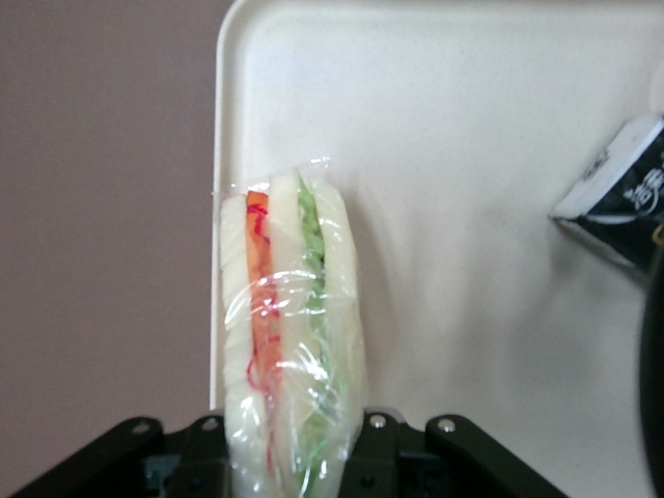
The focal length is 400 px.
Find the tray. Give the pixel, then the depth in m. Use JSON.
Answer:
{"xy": [467, 208], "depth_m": 0.191}

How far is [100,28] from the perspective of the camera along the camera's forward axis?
0.678ft

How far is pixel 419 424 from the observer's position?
0.683 feet

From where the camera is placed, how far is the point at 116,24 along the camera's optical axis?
20.5cm

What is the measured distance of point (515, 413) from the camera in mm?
201

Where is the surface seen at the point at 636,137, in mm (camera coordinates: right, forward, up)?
(121, 160, 45)

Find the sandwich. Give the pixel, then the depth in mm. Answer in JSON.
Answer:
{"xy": [293, 342], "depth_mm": 120}

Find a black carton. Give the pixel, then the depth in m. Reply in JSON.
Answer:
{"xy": [624, 202], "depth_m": 0.154}

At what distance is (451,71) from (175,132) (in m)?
0.142

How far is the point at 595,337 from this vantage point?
19.1cm

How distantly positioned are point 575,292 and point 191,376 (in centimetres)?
20.9

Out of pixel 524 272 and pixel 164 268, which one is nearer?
pixel 524 272

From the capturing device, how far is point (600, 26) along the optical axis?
173mm

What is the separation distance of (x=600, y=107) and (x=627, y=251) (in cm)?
6.8

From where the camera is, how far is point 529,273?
19.1 cm

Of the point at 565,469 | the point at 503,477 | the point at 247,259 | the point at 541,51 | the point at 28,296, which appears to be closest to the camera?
the point at 503,477

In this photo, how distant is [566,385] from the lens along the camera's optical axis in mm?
196

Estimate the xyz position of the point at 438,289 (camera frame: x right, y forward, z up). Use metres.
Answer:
(0.050, 0.198, -0.020)

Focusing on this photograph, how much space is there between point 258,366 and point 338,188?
0.106m

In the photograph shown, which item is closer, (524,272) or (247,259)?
(247,259)
